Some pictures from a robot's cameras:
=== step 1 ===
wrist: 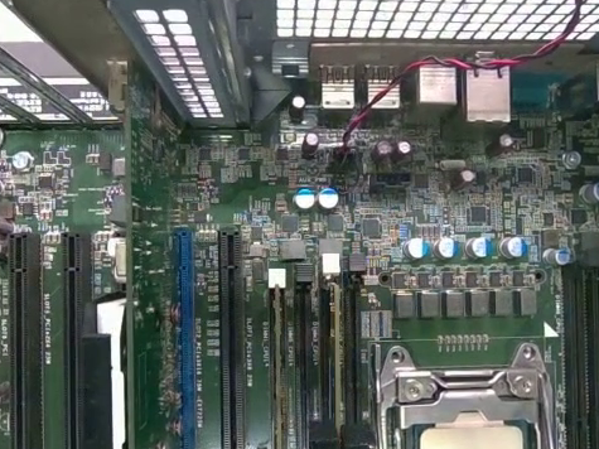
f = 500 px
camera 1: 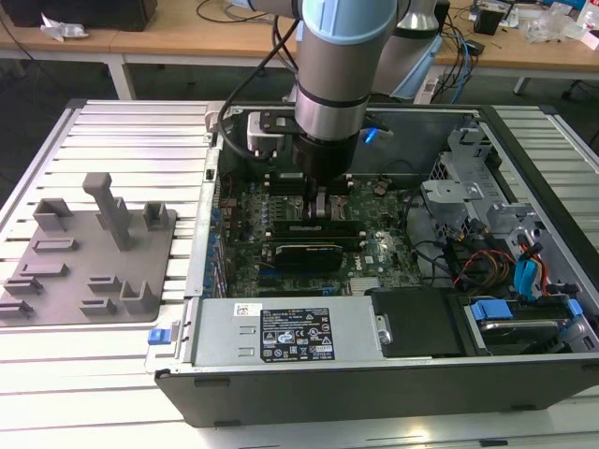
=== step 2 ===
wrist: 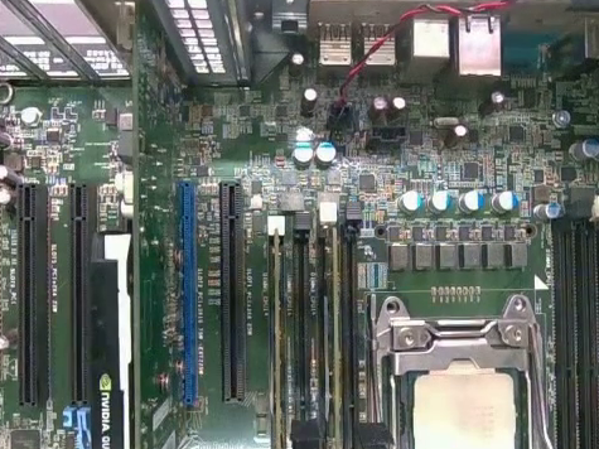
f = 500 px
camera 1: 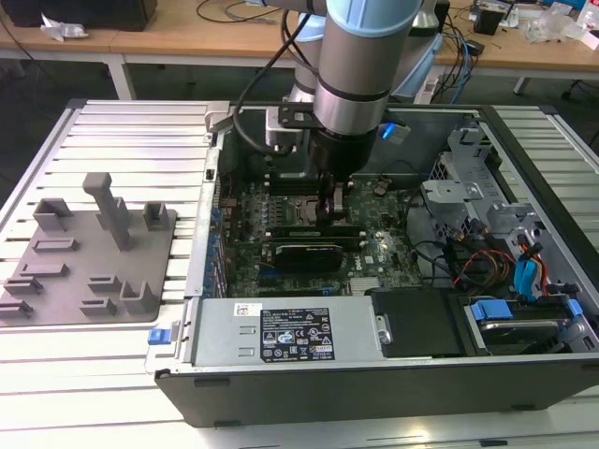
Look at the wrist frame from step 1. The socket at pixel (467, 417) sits 19.7 cm from the camera.
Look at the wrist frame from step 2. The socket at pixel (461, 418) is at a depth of 20.2 cm.
